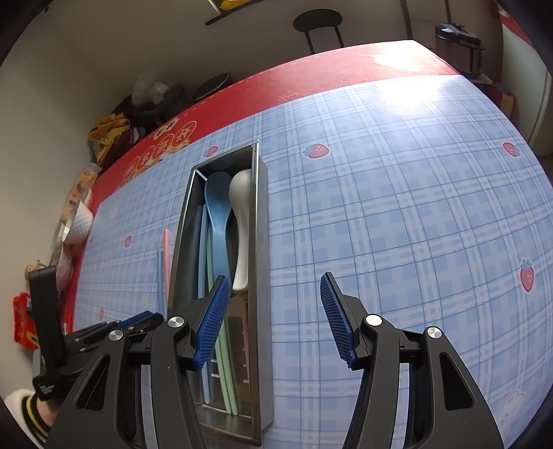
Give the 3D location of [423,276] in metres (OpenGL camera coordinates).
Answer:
(0.118, -0.037, -0.134)

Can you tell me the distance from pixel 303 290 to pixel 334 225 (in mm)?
64

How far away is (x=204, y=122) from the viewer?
1.283 ft

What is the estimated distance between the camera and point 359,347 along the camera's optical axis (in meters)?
0.065

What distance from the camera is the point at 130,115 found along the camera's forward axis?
2.663 ft

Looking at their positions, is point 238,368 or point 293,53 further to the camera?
point 293,53

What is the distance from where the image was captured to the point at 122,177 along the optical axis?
49.8cm

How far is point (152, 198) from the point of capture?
347 millimetres

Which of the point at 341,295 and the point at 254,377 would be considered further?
the point at 254,377

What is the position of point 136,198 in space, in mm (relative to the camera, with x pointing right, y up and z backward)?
(-288, 64, -381)

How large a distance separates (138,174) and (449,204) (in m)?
0.582

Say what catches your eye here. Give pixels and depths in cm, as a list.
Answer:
- tray (263, 242): 18.3 cm

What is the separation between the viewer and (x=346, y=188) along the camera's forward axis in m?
0.195

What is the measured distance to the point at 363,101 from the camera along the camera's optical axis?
9.31 inches

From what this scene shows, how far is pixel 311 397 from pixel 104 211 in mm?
629

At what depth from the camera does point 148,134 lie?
2.919 ft

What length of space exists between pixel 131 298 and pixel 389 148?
0.399 metres

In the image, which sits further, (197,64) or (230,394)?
(197,64)
